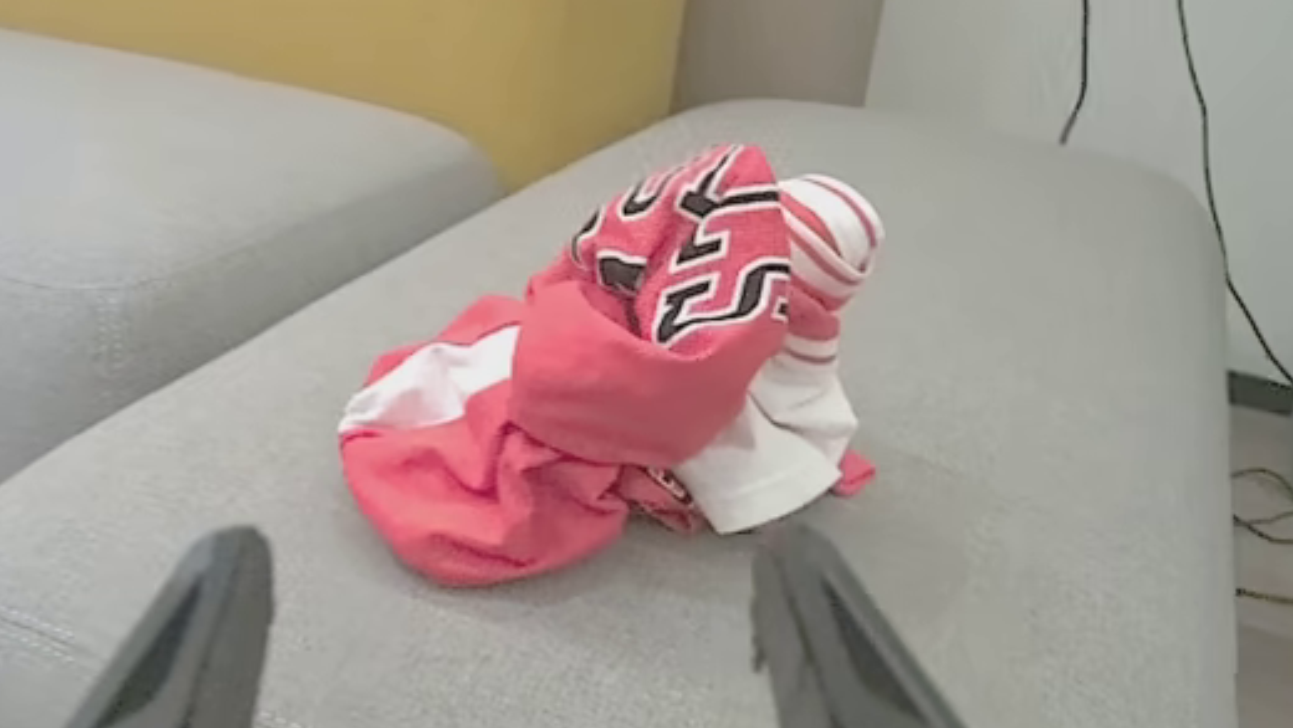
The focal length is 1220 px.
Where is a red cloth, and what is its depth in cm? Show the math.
Position in the image: (503, 483)
Endpoints: (386, 541), (789, 266)
Apparent span = √((789 − 386)² + (541 − 266)²) = 488 px
Physical span ≈ 18.4 cm
Depth = focal length × physical span ÷ apparent span = 1220 × 18.4 ÷ 488 = 46.0 cm
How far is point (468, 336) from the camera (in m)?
0.52
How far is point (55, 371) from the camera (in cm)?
79.8
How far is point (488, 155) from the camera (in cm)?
121.3
